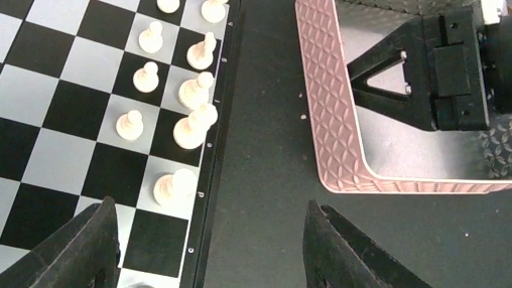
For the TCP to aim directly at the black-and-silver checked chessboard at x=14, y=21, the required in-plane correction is 123 mm left and 4 mm up.
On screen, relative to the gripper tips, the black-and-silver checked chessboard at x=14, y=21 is higher.
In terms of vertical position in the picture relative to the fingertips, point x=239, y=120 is further up.
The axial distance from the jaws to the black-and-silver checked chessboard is 162 mm.
